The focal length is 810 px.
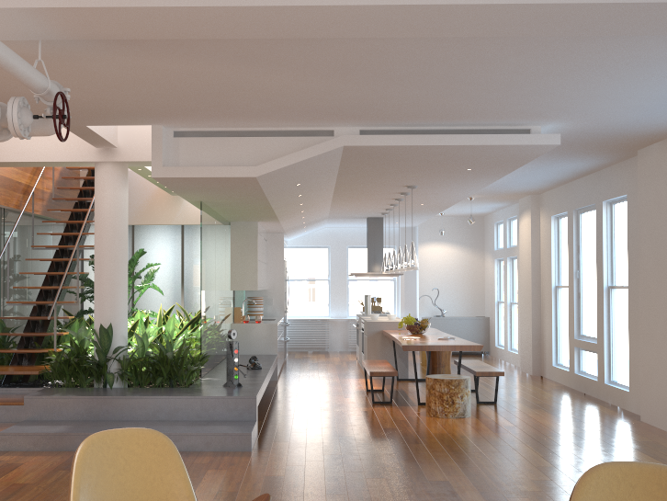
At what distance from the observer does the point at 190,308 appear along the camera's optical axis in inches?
481

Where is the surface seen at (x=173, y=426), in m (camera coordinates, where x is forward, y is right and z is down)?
(6.93, -1.38, 1.51)

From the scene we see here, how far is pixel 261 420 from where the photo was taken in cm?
814

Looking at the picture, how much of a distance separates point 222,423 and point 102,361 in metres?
1.47

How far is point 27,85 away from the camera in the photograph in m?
4.05

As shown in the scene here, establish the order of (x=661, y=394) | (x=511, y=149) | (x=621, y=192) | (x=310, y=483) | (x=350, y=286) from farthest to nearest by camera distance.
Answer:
(x=350, y=286) → (x=621, y=192) → (x=661, y=394) → (x=511, y=149) → (x=310, y=483)

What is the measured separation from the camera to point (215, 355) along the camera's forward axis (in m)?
9.85

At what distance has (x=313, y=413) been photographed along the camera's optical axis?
28.3ft

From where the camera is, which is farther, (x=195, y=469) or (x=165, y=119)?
(x=165, y=119)

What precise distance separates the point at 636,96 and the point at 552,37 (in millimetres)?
1732

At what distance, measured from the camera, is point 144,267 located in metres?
11.2

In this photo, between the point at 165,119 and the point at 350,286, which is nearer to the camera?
the point at 165,119

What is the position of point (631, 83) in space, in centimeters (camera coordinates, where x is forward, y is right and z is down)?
(556, 199, -112)

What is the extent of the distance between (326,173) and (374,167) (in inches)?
18.9

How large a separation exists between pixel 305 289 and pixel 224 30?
1289 centimetres

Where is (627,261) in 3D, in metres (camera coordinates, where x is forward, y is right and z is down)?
(8.93, 3.17, 0.12)

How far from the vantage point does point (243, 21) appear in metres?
3.91

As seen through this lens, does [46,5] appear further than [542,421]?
No

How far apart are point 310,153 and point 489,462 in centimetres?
285

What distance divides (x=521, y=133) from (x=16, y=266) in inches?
246

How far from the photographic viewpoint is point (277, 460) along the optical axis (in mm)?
6309

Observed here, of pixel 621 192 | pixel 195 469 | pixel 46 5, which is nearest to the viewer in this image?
pixel 46 5

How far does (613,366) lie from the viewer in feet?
31.4
